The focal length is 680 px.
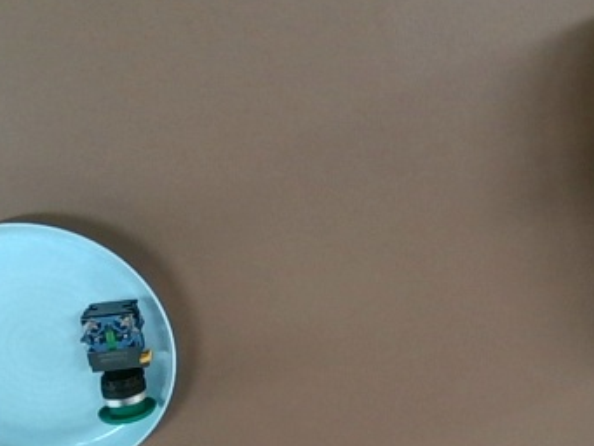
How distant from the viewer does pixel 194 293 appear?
1.532 ft

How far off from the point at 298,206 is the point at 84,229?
0.462ft

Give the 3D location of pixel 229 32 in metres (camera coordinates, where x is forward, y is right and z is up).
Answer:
(0.430, -0.041, 0.116)

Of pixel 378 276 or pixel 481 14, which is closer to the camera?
pixel 481 14

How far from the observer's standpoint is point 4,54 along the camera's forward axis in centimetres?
42.7

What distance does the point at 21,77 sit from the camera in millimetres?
431

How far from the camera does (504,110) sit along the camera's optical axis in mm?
448

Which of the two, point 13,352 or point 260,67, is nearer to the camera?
point 260,67

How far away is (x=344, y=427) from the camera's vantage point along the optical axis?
19.54 inches

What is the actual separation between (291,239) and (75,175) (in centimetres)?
14.4

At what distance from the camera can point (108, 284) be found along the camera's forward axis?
459 mm

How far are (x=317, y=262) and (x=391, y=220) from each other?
5.8 centimetres

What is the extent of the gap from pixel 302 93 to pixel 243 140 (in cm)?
4.8

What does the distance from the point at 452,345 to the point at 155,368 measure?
21.3 centimetres

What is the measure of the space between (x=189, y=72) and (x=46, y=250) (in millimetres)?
149

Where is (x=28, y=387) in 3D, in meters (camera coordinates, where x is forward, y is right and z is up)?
(0.474, -0.187, -0.115)

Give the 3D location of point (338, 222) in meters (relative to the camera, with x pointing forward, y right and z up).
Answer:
(0.460, 0.029, 0.000)

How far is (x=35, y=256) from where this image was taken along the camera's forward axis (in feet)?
1.49

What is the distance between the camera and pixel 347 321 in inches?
18.78

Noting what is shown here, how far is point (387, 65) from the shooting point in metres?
0.44
